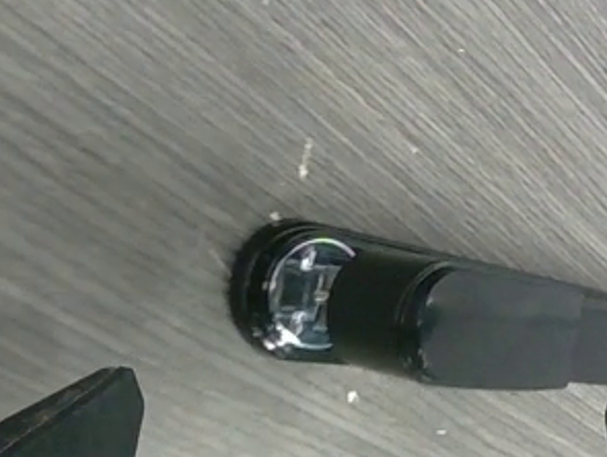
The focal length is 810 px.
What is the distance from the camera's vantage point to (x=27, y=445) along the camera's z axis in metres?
0.106

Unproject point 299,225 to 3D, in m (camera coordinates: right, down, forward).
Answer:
(-0.001, -0.001, 0.215)

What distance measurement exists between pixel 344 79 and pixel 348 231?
41 mm

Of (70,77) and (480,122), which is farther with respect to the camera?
(480,122)

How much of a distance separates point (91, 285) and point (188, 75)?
55mm

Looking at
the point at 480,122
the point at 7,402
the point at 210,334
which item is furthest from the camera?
the point at 480,122

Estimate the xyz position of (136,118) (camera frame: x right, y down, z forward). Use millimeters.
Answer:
(-38, -25, 195)

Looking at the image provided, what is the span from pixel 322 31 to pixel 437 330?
9.1 centimetres

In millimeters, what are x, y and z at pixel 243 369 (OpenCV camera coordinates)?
(-15, 37, 209)

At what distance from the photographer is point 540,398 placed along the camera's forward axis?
264 mm

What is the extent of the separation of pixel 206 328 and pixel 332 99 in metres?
0.070

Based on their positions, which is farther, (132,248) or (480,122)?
(480,122)

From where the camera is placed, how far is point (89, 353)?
19.0cm

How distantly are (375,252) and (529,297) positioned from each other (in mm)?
39

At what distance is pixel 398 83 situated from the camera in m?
0.232

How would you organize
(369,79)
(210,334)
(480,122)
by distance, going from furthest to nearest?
(480,122) > (369,79) > (210,334)

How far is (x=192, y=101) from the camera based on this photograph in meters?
0.202

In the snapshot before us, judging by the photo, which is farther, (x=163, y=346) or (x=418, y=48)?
(x=418, y=48)

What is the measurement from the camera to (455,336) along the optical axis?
174 millimetres

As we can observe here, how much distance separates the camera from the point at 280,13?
0.213m

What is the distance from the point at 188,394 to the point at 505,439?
113 millimetres

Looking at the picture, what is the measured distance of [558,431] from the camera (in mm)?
270

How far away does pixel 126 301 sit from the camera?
7.64 inches
